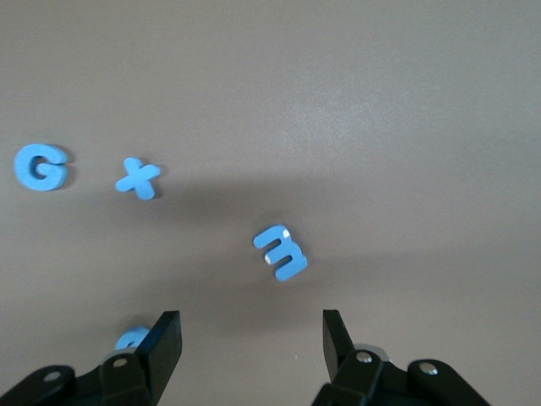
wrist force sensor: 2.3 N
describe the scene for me A plain grey surface has a few small blue pieces scattered on it, shaped like letters or symbols. Two black gripper fingers come in from the bottom edge, and the left one partly hides one of the pieces. Soft shadows fall across the middle of the surface.
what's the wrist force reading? 2.3 N
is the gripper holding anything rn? no, nothing between the fingers
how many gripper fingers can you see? two
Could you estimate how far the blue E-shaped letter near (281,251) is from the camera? 22.5 cm.
